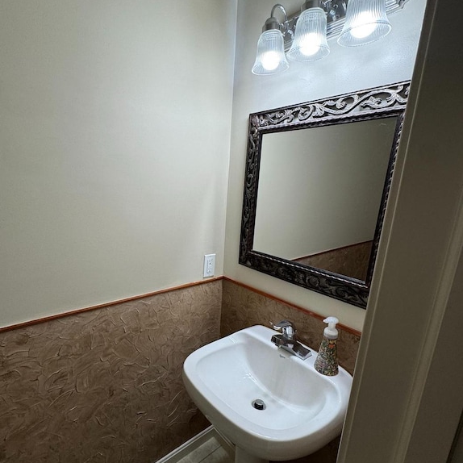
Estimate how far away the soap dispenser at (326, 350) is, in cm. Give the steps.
Edge pixels: (328, 316), (327, 376)
Physical size ≈ 21.0 cm
Size in pixels = √((328 - 327)² + (376 - 316)²) = 60 px
Focal length ≈ 270 px
Distance = focal length · physical size / size in pixels = 270 · 21.0 / 60 = 94.5 cm
